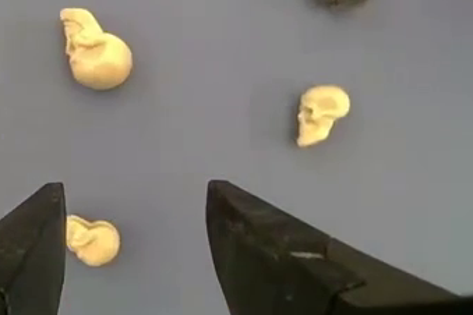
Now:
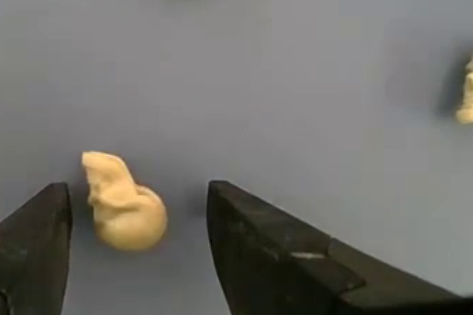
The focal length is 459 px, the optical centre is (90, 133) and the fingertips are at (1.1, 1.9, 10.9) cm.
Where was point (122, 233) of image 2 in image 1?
[85, 254]
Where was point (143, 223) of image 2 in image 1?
[103, 243]
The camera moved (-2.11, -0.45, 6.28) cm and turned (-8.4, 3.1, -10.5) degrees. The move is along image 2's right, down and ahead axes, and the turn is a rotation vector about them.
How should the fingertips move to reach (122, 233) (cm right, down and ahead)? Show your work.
In image 1: (85, 254)
Lens distortion: small
Without the rotation = (85, 254) rotated by (8.4, -3.1, 10.5) degrees = (45, 180)
Shift in x = 45 - 122 = -77 px
Pixels from centre = 45 - 90 = -45 px
Depth = (focal length * move right - pixels from centre * move ahead) / shift = (459 * (-2.11) - (-45) * 6.28) / (-77) = (-968.49 - (-282.6)) / (-77) = -685.89 / (-77) = 8.9 cm
Right of the camera = (x - centre x) * depth / focal length = (122 - 90) * 8.9 / 459 = 0.6 cm
Down from the camera = (y - centre y) * depth / focal length = (233 - 133) * 8.9 / 459 = 1.9 cm
Offset = (right, down, depth) - fingertips = (0.6, 1.9, 8.9) - (1.1, 1.9, 10.9) = (-0.5, 0.0, -2.0) cm
Between the fingers? yes
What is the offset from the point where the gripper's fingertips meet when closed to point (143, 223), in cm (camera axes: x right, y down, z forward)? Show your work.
In image 1: (103, 243)
Lens distortion: small
Without the rotation = (103, 243) rotated by (8.4, -3.1, 10.5) degrees = (65, 172)
Shift in x = 65 - 143 = -78 px
Pixels from centre = 65 - 90 = -25 px
Depth = (focal length * move right - pixels from centre * move ahead) / shift = (459 * (-2.11) - (-25) * 6.28) / (-78) = (-968.49 - (-157)) / (-78) = -811.49 / (-78) = 10.4 cm
Right of the camera = (x - centre x) * depth / focal length = (143 - 90) * 10.4 / 459 = 1.2 cm
Down from the camera = (y - centre y) * depth / focal length = (223 - 133) * 10.4 / 459 = 2.0 cm
Offset = (right, down, depth) - fingertips = (1.2, 2.0, 10.4) - (1.1, 1.9, 10.9) = (0.1, 0.1, -0.5) cm
Between the fingers? yes
